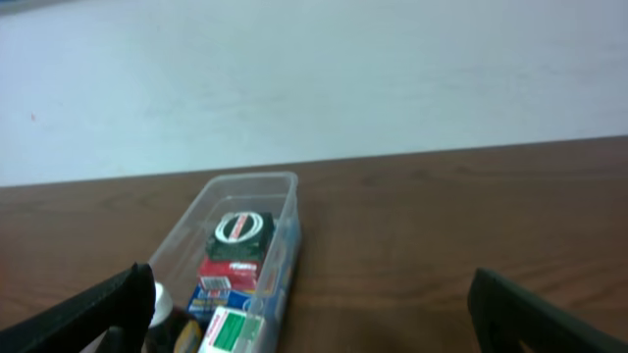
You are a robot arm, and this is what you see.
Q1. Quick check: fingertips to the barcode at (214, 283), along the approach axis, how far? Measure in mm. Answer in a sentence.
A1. The approach depth from the fingertips to the barcode at (214, 283) is about 195 mm.

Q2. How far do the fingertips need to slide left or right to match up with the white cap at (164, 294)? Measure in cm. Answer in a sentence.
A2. For the fingers to line up with the white cap at (164, 294), the hand should shift 12.3 cm left.

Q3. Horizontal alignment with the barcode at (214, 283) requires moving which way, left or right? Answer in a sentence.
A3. To bring the tool in line with the barcode at (214, 283), nudge it left.

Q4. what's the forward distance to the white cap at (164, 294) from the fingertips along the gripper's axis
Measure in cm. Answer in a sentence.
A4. Only counting the approach direction, the white cap at (164, 294) is forward of the fingertip plane by 12.6 cm.

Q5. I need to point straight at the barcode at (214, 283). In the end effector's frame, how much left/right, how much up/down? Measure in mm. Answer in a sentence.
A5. Aligning the claw with the barcode at (214, 283) in the end effector's frame takes 108 mm left and 183 mm down.

